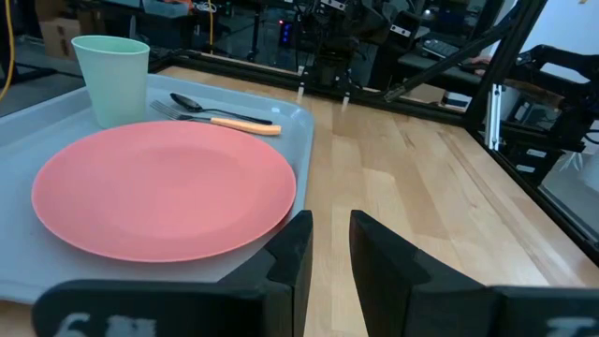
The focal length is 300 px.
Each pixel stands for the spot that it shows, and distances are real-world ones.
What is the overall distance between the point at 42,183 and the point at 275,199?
21.4cm

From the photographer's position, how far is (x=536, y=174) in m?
0.772

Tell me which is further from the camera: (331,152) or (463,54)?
(463,54)

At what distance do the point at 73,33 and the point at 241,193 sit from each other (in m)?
3.244

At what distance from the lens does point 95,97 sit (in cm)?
38.1

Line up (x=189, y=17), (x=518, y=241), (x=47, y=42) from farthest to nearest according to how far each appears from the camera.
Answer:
(x=47, y=42) > (x=189, y=17) > (x=518, y=241)

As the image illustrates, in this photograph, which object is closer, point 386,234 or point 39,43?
point 386,234

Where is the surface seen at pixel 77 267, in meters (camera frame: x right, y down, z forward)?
(-0.170, 0.072, 0.227)

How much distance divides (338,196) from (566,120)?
2.364 ft

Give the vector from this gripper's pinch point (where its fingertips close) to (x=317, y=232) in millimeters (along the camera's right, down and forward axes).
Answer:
(6, 45, 210)

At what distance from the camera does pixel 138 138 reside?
0.378m

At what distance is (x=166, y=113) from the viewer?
0.474 metres

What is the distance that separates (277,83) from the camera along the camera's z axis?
72.1 cm

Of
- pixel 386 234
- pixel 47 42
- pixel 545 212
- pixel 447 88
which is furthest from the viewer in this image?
pixel 47 42

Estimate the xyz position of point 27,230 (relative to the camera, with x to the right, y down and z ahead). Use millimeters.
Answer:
(-224, 48, 245)

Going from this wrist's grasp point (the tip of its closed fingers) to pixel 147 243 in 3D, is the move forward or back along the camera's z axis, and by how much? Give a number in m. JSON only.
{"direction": "forward", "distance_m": 0.146}

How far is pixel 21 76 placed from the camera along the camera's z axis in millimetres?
2259

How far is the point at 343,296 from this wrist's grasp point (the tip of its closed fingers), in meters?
0.174

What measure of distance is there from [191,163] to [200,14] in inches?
78.59

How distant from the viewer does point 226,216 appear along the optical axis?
30.5 centimetres

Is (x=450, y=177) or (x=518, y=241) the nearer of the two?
(x=518, y=241)

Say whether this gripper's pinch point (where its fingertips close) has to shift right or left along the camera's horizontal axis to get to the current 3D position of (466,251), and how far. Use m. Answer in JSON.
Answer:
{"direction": "right", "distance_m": 0.178}

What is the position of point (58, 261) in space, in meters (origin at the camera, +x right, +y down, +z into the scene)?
(-0.185, 0.068, 0.228)

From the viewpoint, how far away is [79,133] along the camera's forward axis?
0.380 m

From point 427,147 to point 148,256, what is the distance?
519 mm

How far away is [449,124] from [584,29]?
2523mm

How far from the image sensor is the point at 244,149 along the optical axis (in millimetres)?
409
